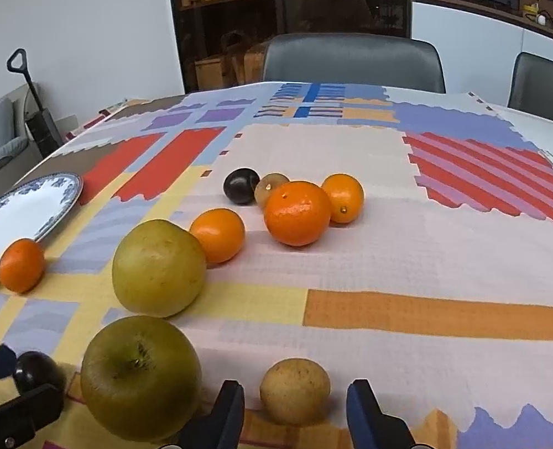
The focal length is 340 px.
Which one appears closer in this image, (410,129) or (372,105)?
(410,129)

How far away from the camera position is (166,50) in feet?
4.83

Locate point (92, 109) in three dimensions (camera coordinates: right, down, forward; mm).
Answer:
(-1044, -716, 1685)

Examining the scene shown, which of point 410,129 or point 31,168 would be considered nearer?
point 410,129

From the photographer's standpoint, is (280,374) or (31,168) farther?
(31,168)

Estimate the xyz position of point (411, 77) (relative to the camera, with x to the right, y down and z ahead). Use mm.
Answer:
(259, -310, 607)

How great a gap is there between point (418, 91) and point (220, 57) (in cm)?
95.3

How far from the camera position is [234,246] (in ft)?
0.63

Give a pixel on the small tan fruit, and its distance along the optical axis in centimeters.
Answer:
(295,390), 11.1 centimeters

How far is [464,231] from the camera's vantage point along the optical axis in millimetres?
211

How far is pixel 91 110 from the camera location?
1693mm

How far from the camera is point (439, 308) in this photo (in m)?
0.16

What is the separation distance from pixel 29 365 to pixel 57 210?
0.660 feet

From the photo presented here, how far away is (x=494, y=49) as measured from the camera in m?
0.85

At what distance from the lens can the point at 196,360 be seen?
0.12m

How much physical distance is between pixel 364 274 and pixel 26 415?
18.4 cm

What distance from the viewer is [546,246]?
7.61 inches

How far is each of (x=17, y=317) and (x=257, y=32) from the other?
1.33 m
